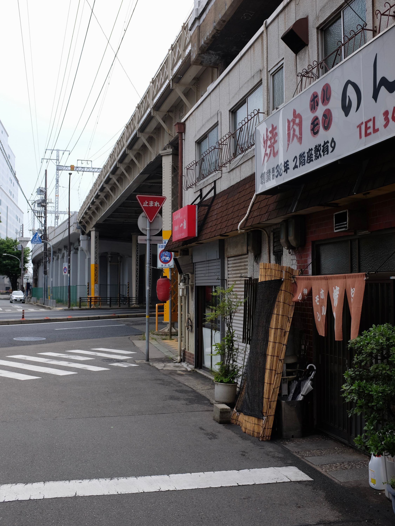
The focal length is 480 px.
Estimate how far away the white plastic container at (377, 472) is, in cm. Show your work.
Edge pixels: (376, 456), (377, 489)
Physical size ~ 31.5 cm
Size in pixels = sqrt((377 - 376)**2 + (489 - 456)**2) = 33 px
Depth = focal length * physical size / size in pixels = 480 * 31.5 / 33 = 458.2 cm
